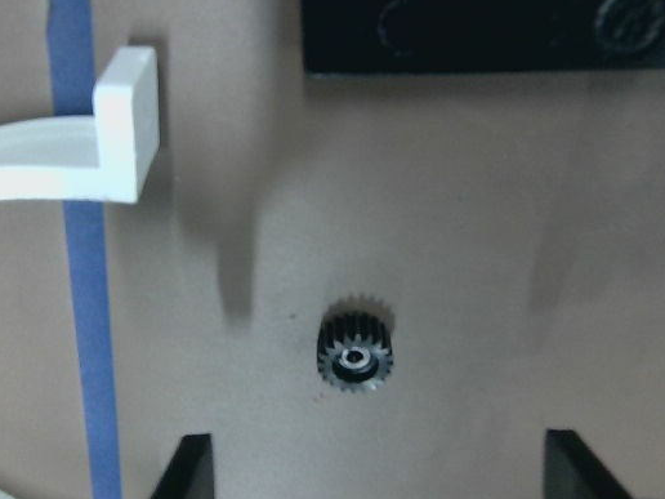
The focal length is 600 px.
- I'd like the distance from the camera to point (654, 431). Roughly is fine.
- 9 inches
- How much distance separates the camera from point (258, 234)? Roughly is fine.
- 7 inches
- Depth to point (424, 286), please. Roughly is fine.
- 7 inches
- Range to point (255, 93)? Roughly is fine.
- 6 inches
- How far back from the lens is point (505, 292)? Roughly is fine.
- 7 inches
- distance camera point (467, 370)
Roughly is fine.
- 8 inches
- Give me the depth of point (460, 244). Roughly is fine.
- 7 inches
